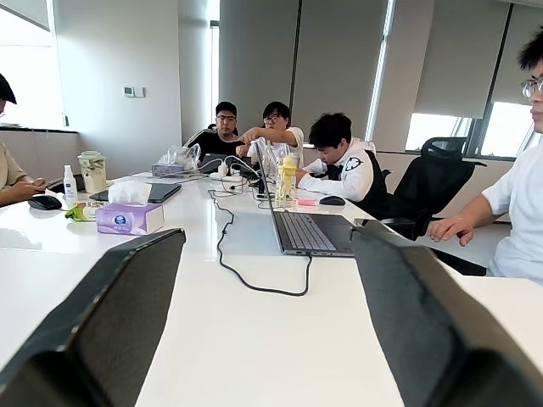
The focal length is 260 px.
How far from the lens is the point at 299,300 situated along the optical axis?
1.264 feet

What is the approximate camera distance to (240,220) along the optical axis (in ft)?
2.384

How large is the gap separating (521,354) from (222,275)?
421mm

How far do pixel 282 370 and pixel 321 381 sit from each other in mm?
40

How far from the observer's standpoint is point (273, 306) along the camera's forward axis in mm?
369

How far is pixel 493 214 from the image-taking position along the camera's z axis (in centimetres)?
93.0

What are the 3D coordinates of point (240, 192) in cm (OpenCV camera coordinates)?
(-12.4, -11.4, 109.4)

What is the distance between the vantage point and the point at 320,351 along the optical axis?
29.7cm

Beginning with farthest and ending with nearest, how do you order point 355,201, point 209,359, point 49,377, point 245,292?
point 355,201
point 245,292
point 209,359
point 49,377

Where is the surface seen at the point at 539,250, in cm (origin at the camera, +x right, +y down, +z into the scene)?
(87.0, 10.2, 81.8)

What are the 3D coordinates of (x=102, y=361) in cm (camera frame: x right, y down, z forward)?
(-3.8, 3.2, 5.8)

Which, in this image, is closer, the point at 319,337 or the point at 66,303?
the point at 66,303

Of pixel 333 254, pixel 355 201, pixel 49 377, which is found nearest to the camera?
pixel 49 377

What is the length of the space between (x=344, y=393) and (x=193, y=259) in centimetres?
33.9

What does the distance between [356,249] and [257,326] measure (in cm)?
26.9

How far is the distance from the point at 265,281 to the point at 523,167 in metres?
1.008

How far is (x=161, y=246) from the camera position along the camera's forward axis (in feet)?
0.270

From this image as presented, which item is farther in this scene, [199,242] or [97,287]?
[199,242]

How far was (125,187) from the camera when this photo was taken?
2.075 ft

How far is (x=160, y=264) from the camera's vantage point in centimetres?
8.2

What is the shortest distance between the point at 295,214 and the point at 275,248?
242 mm

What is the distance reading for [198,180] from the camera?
1.301 metres
